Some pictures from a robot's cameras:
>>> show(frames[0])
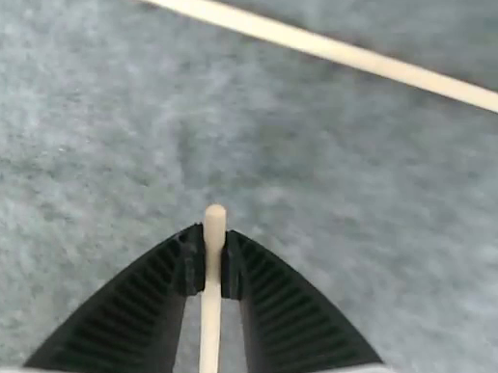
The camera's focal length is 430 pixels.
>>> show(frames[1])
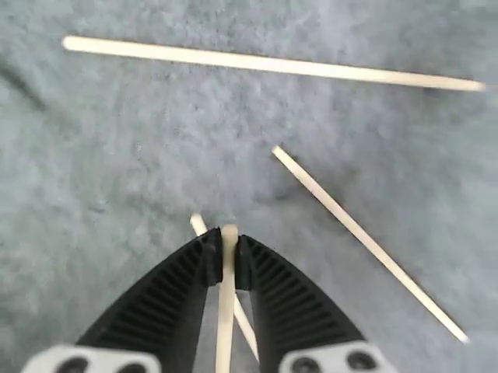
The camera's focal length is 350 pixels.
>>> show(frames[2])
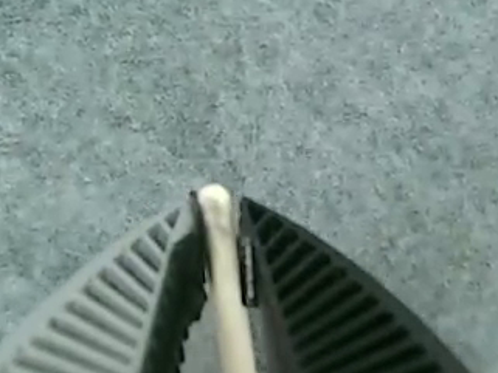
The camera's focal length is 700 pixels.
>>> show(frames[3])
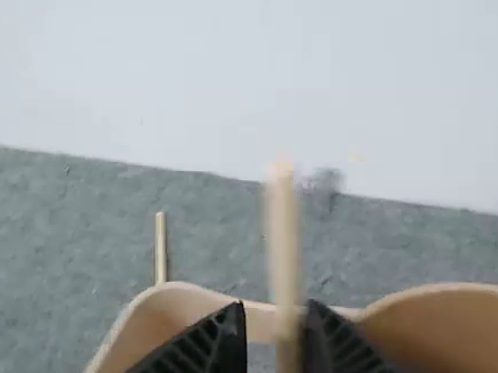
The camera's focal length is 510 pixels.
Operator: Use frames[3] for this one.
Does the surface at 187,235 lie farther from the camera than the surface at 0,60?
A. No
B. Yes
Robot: A
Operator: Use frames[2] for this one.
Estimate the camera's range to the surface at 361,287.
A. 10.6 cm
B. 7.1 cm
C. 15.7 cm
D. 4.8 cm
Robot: A
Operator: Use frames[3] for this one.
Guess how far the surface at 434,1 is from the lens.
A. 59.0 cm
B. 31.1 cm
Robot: B
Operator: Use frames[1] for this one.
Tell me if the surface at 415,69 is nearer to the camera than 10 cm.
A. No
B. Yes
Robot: A
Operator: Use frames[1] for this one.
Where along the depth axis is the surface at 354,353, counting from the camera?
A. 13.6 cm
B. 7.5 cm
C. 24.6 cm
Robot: B
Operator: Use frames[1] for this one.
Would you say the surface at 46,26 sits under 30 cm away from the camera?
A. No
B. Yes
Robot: B
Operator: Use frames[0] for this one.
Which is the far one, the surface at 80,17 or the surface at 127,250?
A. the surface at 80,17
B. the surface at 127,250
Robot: B
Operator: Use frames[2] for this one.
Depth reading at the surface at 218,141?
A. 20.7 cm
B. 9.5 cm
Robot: A
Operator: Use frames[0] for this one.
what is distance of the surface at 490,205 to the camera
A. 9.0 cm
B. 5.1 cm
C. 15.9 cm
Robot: C
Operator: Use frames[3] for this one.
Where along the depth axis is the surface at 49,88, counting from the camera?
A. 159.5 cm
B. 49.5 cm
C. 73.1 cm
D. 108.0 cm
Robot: B
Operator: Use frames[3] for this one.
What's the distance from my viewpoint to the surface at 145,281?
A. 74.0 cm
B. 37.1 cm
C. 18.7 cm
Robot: B
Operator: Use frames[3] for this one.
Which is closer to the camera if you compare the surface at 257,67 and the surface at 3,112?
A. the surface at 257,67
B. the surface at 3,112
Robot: A
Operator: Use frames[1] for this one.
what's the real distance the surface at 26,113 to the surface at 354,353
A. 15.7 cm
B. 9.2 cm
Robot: A
